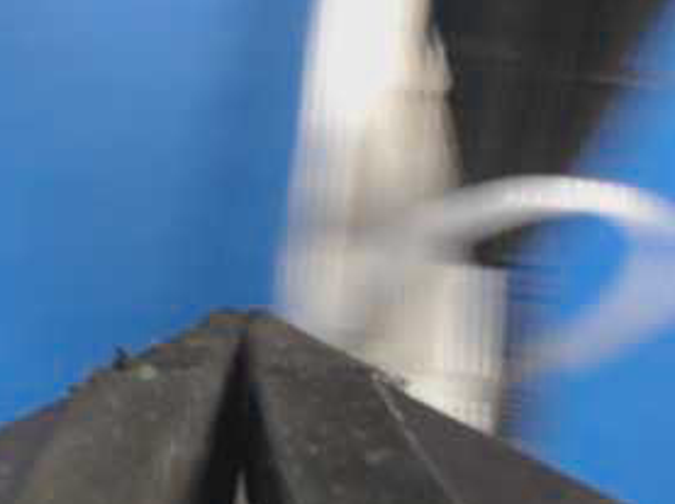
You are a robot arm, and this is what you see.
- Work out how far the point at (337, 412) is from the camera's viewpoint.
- Depth: 11.2 centimetres.
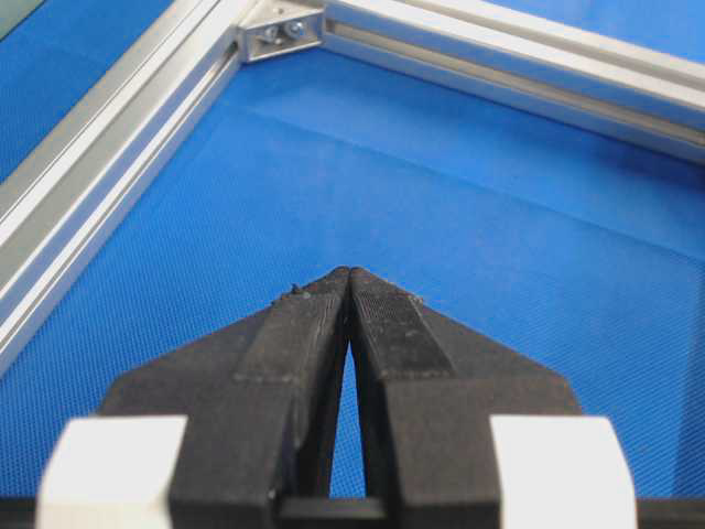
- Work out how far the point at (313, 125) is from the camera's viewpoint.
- Depth: 29.4 centimetres.
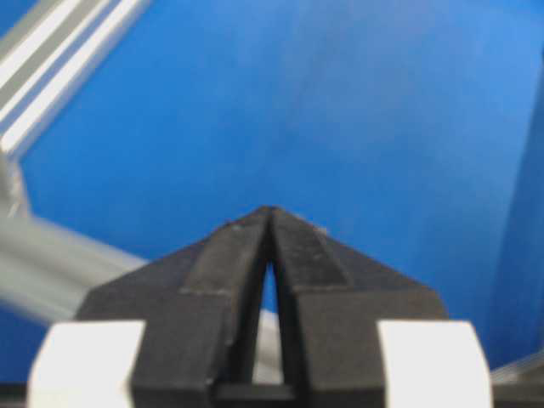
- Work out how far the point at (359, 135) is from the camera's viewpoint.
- Depth: 25.7 centimetres.
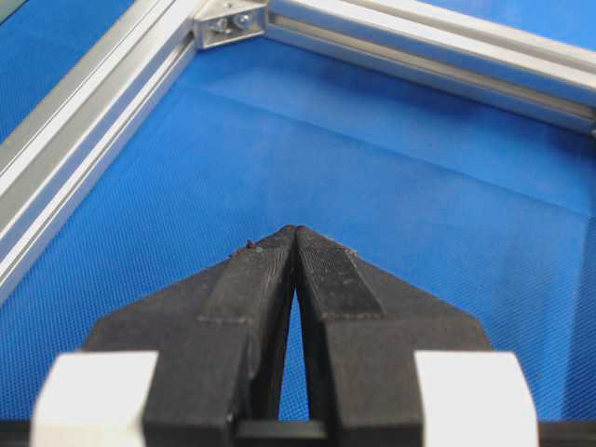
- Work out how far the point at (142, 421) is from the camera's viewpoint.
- Depth: 6.2 centimetres.
